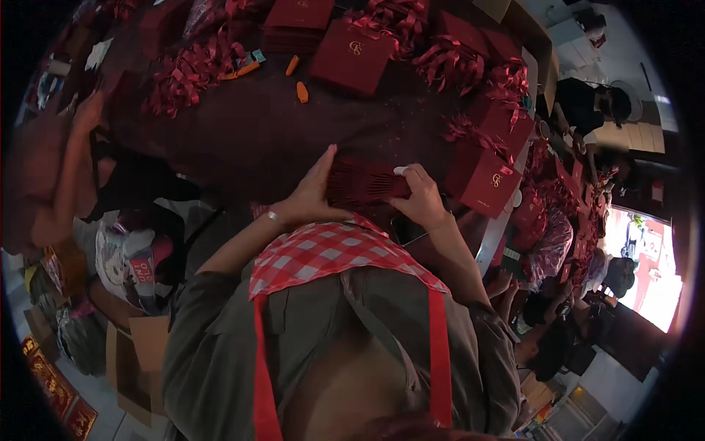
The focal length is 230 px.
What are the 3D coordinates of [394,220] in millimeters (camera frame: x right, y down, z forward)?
(121, -11, 550)

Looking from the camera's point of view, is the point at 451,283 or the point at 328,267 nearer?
the point at 328,267

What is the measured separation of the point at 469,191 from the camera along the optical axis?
469mm

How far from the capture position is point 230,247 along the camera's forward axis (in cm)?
34.0

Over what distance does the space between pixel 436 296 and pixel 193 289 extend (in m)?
0.31

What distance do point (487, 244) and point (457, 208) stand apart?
0.18 meters

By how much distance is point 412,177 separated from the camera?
375 mm

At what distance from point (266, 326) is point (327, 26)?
1.722 feet

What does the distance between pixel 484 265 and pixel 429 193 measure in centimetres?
42.5

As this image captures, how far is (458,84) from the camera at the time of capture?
0.46 meters

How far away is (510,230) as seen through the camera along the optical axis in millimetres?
833

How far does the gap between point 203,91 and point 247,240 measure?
42.7cm

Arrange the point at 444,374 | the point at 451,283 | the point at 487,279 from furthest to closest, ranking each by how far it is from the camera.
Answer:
1. the point at 487,279
2. the point at 451,283
3. the point at 444,374

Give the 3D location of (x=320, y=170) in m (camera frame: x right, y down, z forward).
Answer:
(-0.045, -0.095, 0.392)

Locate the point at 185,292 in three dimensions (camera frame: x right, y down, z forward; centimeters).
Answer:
(-22.9, 9.7, 25.1)

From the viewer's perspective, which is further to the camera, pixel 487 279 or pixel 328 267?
pixel 487 279

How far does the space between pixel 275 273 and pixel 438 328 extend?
160mm

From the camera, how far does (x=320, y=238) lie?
25.2 cm

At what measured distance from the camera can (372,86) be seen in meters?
0.40

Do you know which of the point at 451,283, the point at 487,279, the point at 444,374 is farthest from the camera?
the point at 487,279

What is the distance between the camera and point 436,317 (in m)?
0.19

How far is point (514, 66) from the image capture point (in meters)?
0.39
